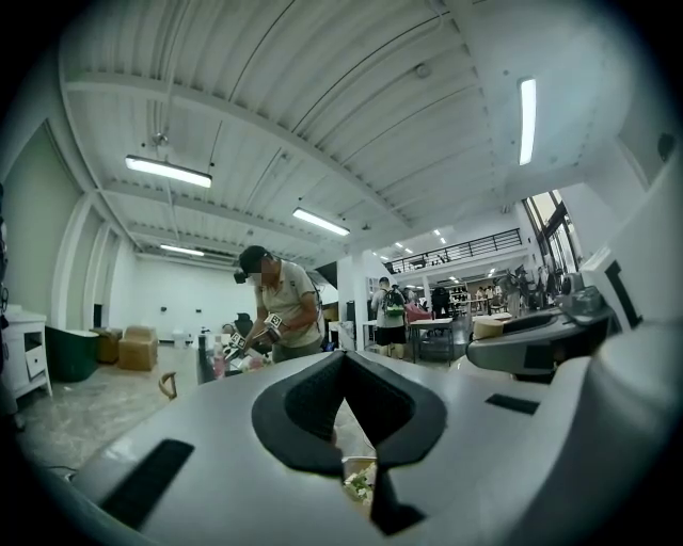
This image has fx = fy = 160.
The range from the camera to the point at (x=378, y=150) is 164 cm.
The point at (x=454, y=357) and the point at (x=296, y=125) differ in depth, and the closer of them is the point at (x=296, y=125).
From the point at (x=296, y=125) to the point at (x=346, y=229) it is 191 cm.
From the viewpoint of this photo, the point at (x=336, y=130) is 138 cm away.
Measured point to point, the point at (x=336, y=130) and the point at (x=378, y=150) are 56 cm apart.
